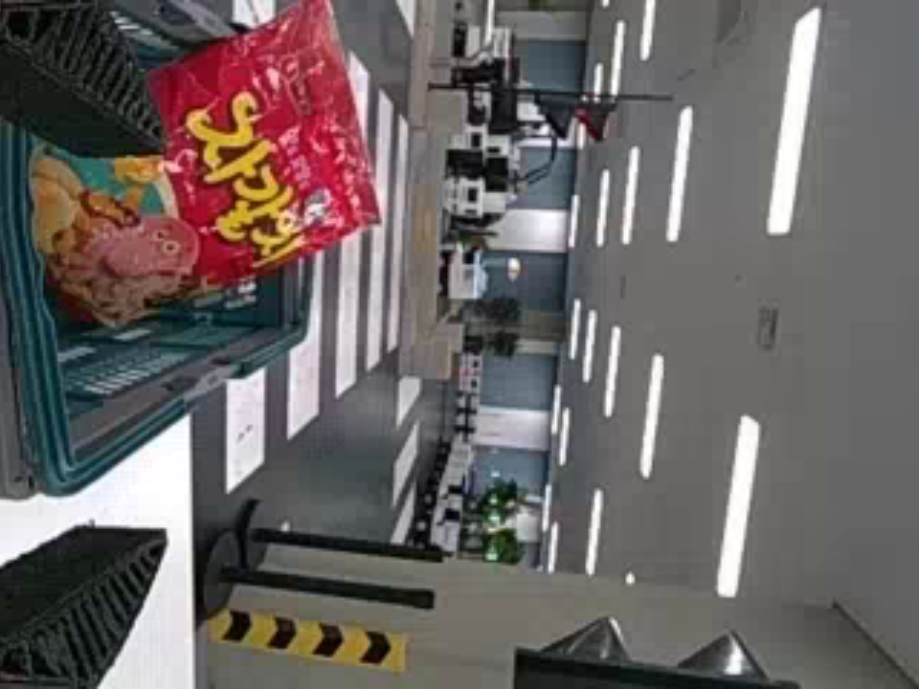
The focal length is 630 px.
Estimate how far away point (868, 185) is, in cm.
287.8
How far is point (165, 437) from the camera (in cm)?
60.4
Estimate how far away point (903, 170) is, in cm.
263.7
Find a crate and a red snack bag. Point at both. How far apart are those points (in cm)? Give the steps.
Crate: pixel (27, 397), depth: about 20.2 cm
Red snack bag: pixel (268, 170), depth: about 38.2 cm
Difference in the image plane: about 13.0 cm
Depth difference = 38.2 - 20.2 = 18.0 cm
Distance = sqrt(difference in the image plane^2 + depth difference^2) = sqrt(13.0^2 + 18.0^2) = 22.2 cm
